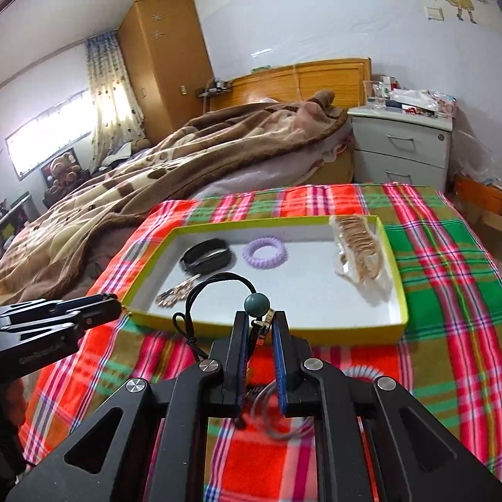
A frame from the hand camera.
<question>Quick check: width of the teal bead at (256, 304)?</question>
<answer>1.3 cm</answer>
